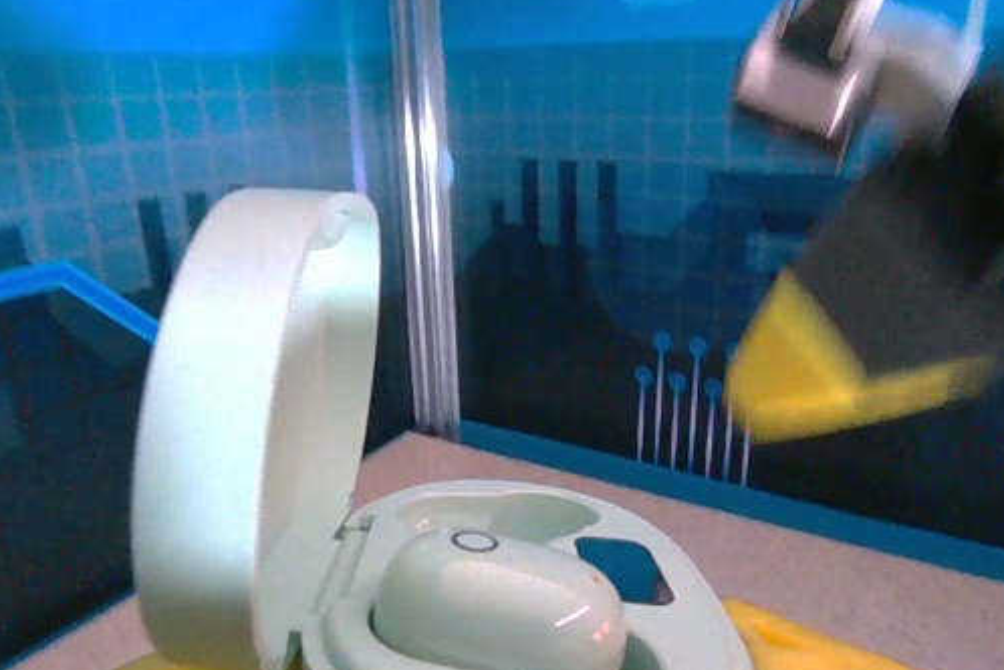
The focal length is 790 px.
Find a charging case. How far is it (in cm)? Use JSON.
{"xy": [255, 557], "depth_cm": 5.1}
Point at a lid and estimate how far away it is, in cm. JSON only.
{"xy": [259, 380], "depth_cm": 4.8}
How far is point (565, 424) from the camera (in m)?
0.864
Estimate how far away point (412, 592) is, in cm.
6.2
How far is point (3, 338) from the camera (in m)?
0.530
